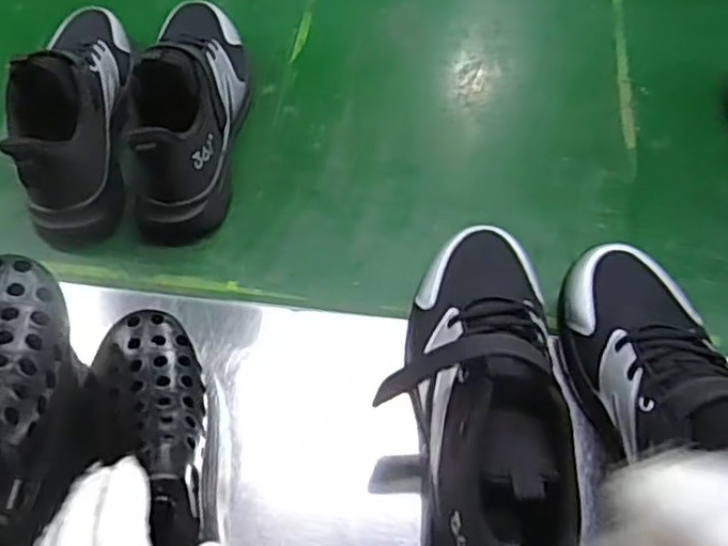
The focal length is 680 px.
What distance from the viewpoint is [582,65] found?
698 mm

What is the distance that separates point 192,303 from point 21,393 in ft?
0.648

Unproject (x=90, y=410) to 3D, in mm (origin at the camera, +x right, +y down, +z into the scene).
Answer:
(-174, 87, 431)

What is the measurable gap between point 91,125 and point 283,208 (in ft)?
0.598

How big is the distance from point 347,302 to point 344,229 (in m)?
0.077

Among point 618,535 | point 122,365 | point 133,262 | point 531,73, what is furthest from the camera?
point 531,73

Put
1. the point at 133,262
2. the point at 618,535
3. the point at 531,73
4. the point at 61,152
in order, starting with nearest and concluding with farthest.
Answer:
1. the point at 618,535
2. the point at 61,152
3. the point at 133,262
4. the point at 531,73

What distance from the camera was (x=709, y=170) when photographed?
2.122 feet

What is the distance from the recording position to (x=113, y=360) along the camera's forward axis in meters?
0.451

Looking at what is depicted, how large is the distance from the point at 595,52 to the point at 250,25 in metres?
0.371

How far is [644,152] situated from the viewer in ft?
2.147

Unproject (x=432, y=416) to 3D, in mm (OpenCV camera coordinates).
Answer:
(43, 91, 444)

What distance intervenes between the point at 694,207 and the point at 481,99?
0.218 metres

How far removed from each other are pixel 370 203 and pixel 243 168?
129 millimetres

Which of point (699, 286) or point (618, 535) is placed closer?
point (618, 535)

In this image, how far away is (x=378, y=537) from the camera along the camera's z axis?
0.456 meters

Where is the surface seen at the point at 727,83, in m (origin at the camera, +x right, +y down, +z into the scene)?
(0.360, -0.189, 0.691)

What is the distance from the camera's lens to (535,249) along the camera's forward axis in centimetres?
58.5

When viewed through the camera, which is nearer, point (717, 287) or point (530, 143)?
point (717, 287)

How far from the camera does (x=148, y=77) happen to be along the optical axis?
55.4cm

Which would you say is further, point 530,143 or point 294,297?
point 530,143

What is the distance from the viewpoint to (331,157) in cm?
65.2

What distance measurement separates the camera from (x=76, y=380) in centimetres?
45.8
